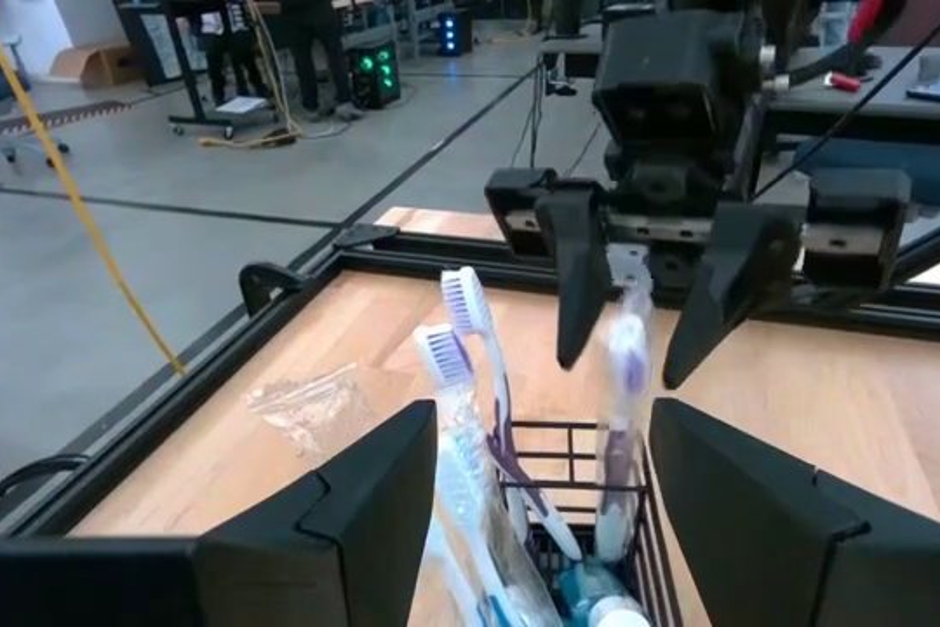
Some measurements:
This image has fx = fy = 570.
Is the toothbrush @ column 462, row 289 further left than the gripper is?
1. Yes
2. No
1
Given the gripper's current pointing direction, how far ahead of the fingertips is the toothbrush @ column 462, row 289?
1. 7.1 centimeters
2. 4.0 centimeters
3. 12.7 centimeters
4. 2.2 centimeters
3
